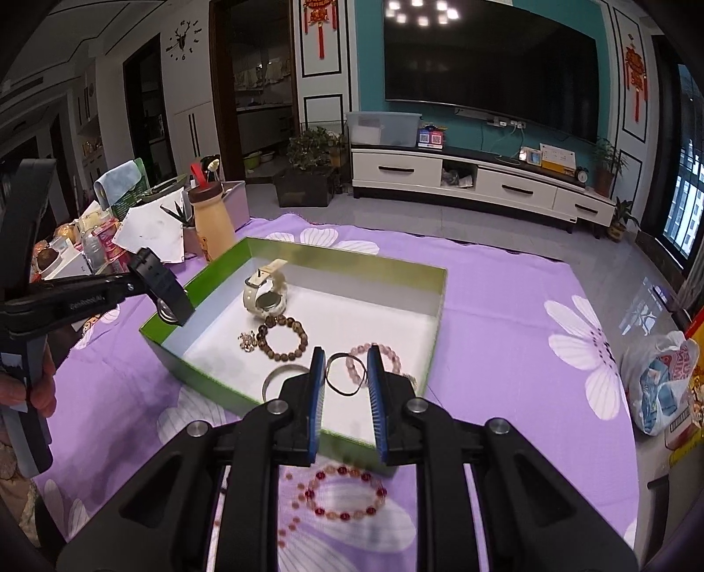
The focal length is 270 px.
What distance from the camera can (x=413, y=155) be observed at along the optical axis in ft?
5.096

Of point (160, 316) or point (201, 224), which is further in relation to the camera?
point (201, 224)

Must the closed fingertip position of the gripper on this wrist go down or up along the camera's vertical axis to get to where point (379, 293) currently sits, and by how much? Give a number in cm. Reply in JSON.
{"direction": "up", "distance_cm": 2.7}

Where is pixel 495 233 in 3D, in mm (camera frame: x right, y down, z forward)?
(899, -323, 1457)

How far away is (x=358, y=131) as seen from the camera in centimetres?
157.8

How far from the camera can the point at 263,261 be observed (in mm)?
378

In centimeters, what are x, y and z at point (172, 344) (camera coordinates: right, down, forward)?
(-20.7, 6.9, 26.7)

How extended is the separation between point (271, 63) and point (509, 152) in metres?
3.517

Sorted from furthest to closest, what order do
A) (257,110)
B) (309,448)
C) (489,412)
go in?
(257,110)
(489,412)
(309,448)

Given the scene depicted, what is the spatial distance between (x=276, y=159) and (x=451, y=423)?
149.58 inches

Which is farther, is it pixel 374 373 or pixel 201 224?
pixel 201 224

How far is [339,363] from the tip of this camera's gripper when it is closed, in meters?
0.155

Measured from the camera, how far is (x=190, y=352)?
28.8 cm

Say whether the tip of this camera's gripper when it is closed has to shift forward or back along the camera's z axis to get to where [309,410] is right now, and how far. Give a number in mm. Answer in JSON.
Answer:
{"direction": "back", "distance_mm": 54}

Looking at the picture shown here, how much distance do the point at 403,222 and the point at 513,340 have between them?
4.482ft

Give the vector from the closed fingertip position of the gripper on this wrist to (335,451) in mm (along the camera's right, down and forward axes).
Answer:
(-10, 83, 41)

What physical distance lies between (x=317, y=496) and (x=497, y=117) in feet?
7.058

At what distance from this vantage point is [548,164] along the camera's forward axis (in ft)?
4.713

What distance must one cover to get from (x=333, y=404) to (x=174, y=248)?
0.403 metres

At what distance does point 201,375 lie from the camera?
0.613ft

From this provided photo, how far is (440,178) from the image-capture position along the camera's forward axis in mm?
1596

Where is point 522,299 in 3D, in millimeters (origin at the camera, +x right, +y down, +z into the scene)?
(259, 20, 341)

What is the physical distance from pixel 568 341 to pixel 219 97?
9.571 feet

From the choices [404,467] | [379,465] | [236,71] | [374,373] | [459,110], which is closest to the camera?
[374,373]

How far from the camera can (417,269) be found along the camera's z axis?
11.49 inches

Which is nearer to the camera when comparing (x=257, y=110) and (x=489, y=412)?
(x=489, y=412)

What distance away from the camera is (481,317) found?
32.0cm
